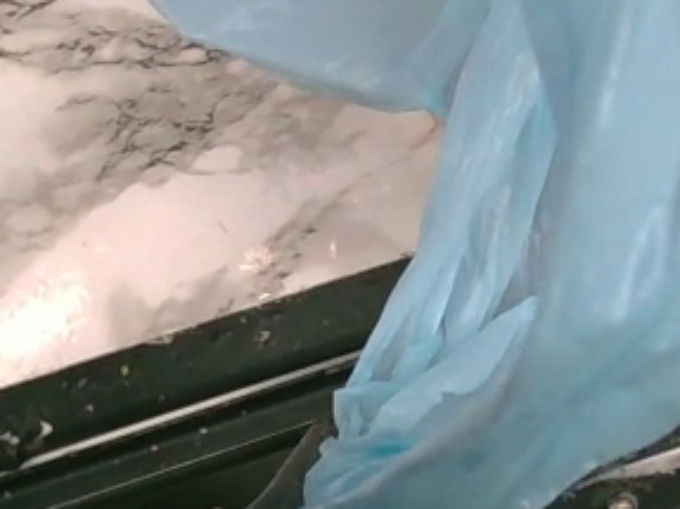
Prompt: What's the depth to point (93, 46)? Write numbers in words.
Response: twenty-five centimetres

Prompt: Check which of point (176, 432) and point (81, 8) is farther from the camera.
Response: point (176, 432)

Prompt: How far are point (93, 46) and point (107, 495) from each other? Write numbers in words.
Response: thirteen centimetres

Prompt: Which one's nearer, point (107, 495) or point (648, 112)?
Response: point (648, 112)

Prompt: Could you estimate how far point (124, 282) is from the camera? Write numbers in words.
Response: twenty-seven centimetres

